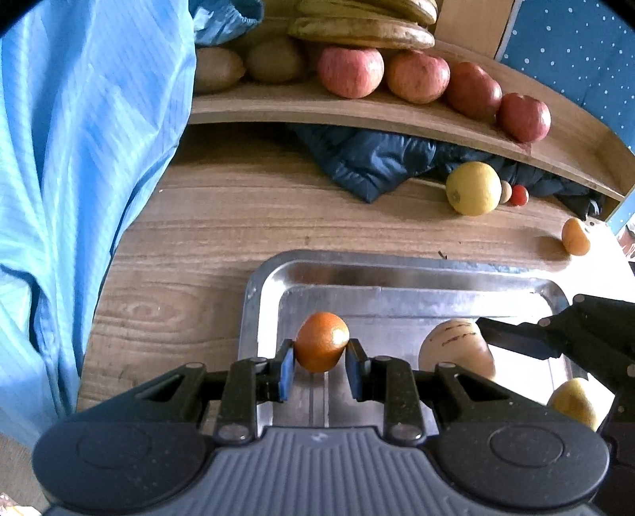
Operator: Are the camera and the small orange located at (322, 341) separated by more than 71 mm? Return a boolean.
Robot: true
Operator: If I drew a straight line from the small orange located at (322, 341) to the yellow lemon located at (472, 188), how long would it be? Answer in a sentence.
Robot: My estimate is 204 mm.
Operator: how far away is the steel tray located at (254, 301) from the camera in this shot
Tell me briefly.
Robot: 184 mm.
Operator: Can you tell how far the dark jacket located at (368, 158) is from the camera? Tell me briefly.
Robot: Around 253 mm.
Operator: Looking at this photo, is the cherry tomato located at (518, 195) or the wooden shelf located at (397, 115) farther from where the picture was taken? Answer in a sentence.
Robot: My answer is the cherry tomato.
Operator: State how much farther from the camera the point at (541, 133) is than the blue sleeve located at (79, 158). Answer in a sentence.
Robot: My estimate is 93 mm.
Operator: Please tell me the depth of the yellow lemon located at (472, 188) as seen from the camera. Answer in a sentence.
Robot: I'd say 238 mm.
